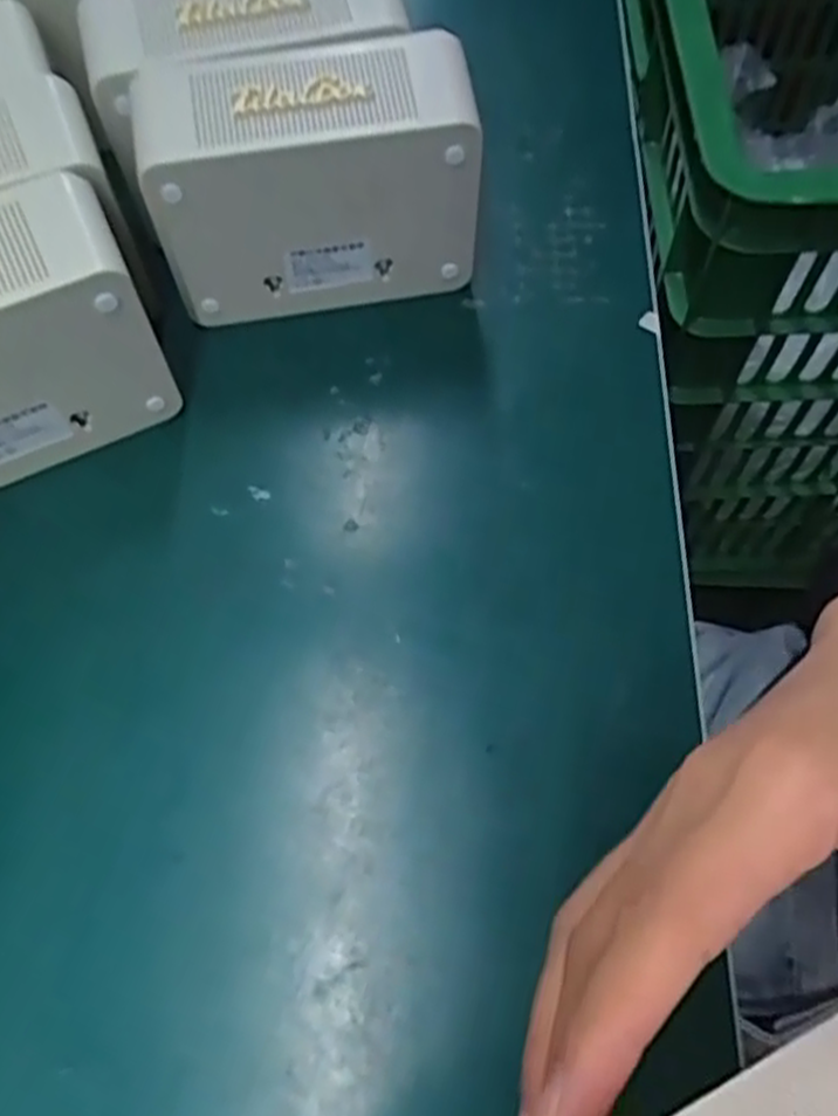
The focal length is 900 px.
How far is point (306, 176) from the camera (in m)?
0.377
